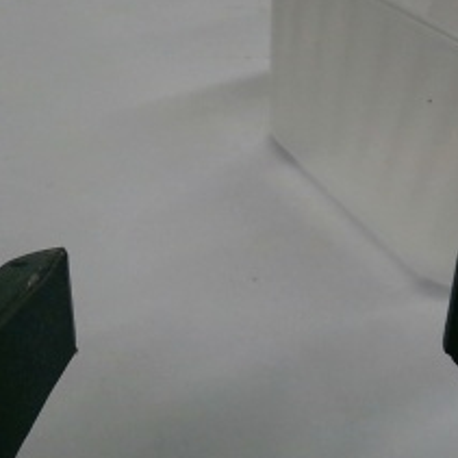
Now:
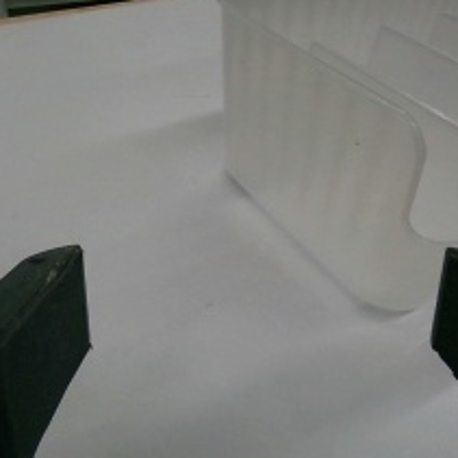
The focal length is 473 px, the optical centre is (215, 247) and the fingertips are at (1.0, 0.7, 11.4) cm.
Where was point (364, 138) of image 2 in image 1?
[438, 93]
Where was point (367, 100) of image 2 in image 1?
[447, 50]
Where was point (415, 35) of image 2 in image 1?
out of view
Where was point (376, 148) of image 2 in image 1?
[453, 105]
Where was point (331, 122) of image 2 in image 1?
[398, 78]
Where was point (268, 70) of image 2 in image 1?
[325, 22]
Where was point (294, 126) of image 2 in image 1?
[352, 85]
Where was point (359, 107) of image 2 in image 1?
[435, 57]
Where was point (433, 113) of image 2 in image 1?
out of view
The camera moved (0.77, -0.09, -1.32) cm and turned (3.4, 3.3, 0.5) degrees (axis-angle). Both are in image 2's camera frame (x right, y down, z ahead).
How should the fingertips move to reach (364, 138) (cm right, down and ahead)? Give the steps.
Match in image 1: (438, 93)
Lens distortion: small
With the camera's turn undone = (438, 93) rotated by (-3.4, -3.3, -0.5) degrees = (401, 125)
Parallax in x = 401 − 364 = 37 px
Pixels from centre = 401 − 215 = 186 px
Depth = (focal length × move right − pixels from centre × move ahead) / parallax = (473 × 0.77 − 186 × (-1.32)) / 37 = (364.21 − (-245.52)) / 37 = 609.73 / 37 = 16.5 cm
Right of the camera = (x − centre x) × depth / focal length = (364 − 215) × 16.5 / 473 = 5.2 cm
Down from the camera = (y − centre y) × depth / focal length = (138 − 247) × 16.5 / 473 = -3.8 cm
Offset = (right, down, depth) − fingertips = (5.2, -3.8, 16.5) − (1.0, 0.7, 11.4) = (4.2, -4.5, 5.1) cm
Is that point where the fingertips would close? no
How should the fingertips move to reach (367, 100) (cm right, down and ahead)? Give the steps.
Match in image 1: (447, 50)
Lens distortion: small
With the camera's turn undone = (447, 50) rotated by (-3.4, -3.3, -0.5) degrees = (408, 85)
Parallax in x = 408 − 367 = 41 px
Pixels from centre = 408 − 215 = 193 px
Depth = (focal length × move right − pixels from centre × move ahead) / parallax = (473 × 0.77 − 193 × (-1.32)) / 41 = (364.21 − (-254.76)) / 41 = 618.97 / 41 = 15.1 cm
Right of the camera = (x − centre x) × depth / focal length = (367 − 215) × 15.1 / 473 = 4.9 cm
Down from the camera = (y − centre y) × depth / focal length = (100 − 247) × 15.1 / 473 = -4.7 cm
Offset = (right, down, depth) − fingertips = (4.9, -4.7, 15.1) − (1.0, 0.7, 11.4) = (3.9, -5.4, 3.7) cm
Is that point where the fingertips would close? no
